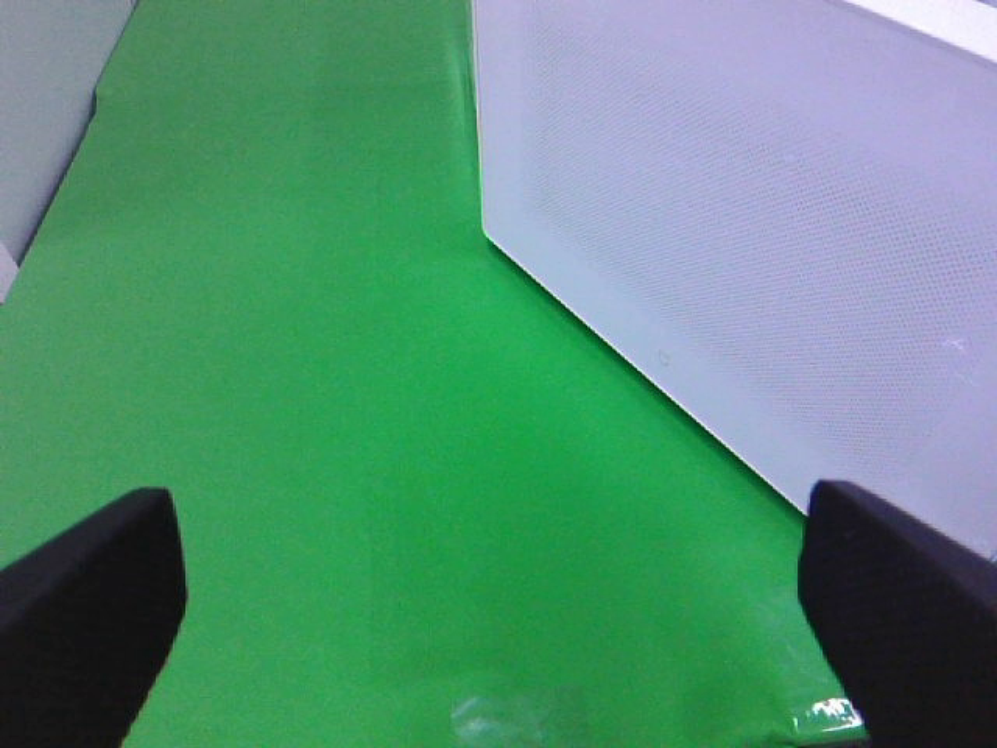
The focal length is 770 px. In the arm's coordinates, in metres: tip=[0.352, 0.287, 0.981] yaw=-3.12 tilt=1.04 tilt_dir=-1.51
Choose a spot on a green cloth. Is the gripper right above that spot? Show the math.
Green cloth: at (461, 536)
Going straight down, the gripper lands: below the picture
Gap right in the picture ≈ -0.028 m
Gap up in the picture ≈ 0.124 m
Picture right, in the arm's axes = (cos(yaw), sin(yaw)) = (cos(-3.12), sin(-3.12)) = (-1.000, -0.022)
Picture up, in the arm's axes = (-sin(yaw), cos(yaw)) = (0.022, -1.000)
Move = gap right × picture right + gap up × picture up = -0.028 × (-1.000, -0.022) + 0.124 × (0.022, -1.000) = (0.031, -0.123) m
Target = tip + move = (0.352, 0.287) + (0.031, -0.123) = (0.383, 0.164) m
Distance to move = √(0.031² + (-0.123)²) = 0.127 m
Lined up (within 0.02 m)? 0.127 ≥ 0.02, so no
